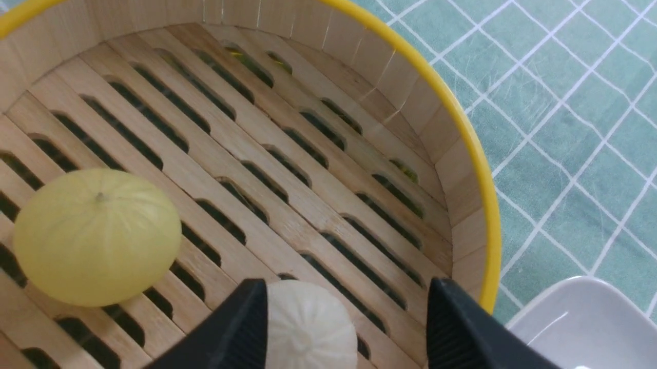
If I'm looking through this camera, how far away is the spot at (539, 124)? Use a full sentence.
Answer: The z-distance from the camera to the spot at (539, 124) is 32.2 cm.
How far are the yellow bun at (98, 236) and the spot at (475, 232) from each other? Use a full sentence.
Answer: The straight-line distance between the yellow bun at (98, 236) and the spot at (475, 232) is 15.5 cm.
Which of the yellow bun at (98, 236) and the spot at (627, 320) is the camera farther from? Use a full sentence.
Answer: Out of the yellow bun at (98, 236) and the spot at (627, 320), the one further from the camera is the spot at (627, 320).
